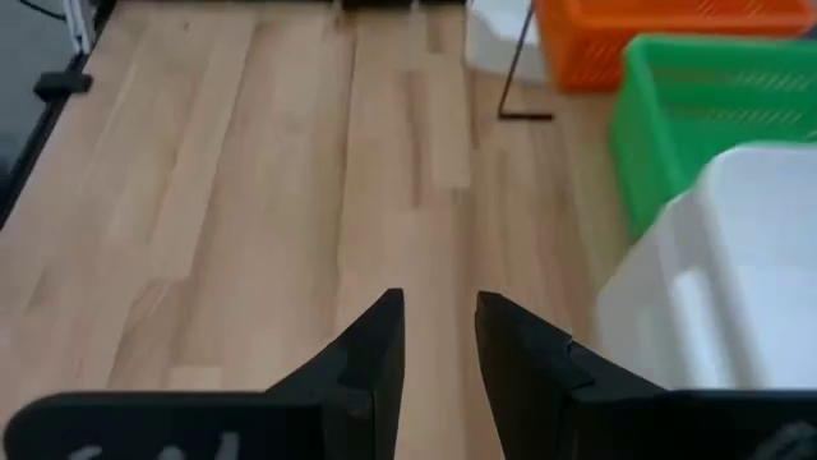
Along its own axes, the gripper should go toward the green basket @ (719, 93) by 0.189 metres right and 0.047 metres up.
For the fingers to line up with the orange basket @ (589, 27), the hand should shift 0.097 metres right.
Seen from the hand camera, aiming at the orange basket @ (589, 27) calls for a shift up.
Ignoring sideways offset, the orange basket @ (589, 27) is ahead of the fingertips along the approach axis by 0.177 metres.
